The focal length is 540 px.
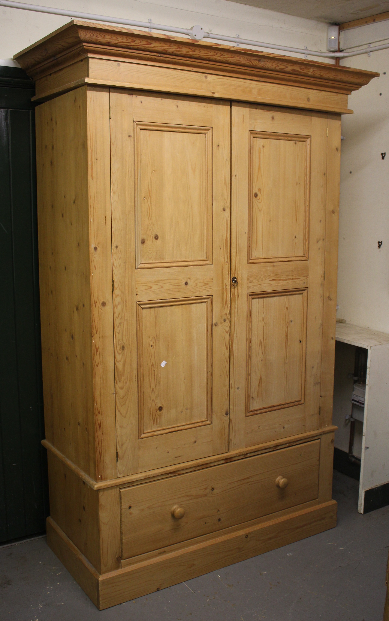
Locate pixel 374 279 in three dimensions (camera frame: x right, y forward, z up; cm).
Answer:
(112, 338, 19)

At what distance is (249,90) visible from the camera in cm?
249

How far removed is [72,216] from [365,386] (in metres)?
1.93

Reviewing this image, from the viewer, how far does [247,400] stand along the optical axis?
271 centimetres

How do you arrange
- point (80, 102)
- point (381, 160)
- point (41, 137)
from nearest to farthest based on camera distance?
point (80, 102)
point (41, 137)
point (381, 160)

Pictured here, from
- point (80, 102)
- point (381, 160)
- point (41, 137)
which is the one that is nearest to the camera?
point (80, 102)

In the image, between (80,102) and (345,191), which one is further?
(345,191)

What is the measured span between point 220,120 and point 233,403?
134cm

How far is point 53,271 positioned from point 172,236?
0.63m

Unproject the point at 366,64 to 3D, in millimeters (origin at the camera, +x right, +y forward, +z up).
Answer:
(1044, 3281, 1487)

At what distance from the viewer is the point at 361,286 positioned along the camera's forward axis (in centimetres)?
346

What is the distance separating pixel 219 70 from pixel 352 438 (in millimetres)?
2410

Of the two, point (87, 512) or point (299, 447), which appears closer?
point (87, 512)

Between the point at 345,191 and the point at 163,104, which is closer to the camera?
the point at 163,104

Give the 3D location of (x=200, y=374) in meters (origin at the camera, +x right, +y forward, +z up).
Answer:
(0.03, 2.56, -0.30)

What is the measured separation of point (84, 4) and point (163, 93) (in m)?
0.78

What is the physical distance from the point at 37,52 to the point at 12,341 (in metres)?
1.36

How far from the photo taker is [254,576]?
260 cm

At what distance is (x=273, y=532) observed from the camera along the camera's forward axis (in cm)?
282

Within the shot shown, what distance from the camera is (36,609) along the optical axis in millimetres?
2365

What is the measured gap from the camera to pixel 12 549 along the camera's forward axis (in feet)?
9.21

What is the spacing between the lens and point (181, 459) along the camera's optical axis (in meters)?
2.54

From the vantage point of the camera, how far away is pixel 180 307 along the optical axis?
8.10 feet
